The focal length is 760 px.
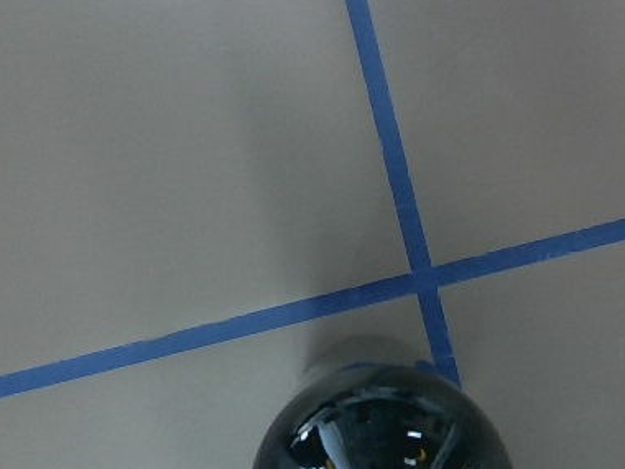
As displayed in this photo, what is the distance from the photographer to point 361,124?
1.168 ft

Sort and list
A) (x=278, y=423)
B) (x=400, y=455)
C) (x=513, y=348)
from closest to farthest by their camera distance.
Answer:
(x=400, y=455) < (x=278, y=423) < (x=513, y=348)

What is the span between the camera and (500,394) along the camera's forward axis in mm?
345

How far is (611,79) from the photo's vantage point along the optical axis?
35.0 centimetres

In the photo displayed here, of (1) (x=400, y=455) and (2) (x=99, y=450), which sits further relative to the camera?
(2) (x=99, y=450)

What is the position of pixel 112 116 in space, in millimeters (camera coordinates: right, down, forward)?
(-92, -55, 363)

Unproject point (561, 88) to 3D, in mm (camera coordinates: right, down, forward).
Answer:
(116, -68, 351)

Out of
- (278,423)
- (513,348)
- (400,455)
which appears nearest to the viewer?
(400,455)

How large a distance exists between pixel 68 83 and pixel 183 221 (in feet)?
0.274

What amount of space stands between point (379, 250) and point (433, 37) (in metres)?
0.102

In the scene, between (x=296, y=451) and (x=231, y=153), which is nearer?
(x=296, y=451)

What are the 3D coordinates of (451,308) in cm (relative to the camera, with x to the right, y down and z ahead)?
(6.5, 3.4, 34.9)

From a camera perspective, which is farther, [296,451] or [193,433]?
[193,433]

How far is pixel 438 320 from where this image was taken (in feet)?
1.143

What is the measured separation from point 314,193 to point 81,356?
132 mm

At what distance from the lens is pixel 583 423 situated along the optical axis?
1.123ft

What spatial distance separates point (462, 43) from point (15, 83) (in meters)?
0.209

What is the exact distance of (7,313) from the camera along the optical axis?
36.2 cm

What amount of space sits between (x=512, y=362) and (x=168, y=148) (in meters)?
0.188

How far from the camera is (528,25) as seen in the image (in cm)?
35.3

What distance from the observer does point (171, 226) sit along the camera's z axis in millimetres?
359

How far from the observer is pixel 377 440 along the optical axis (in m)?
0.181
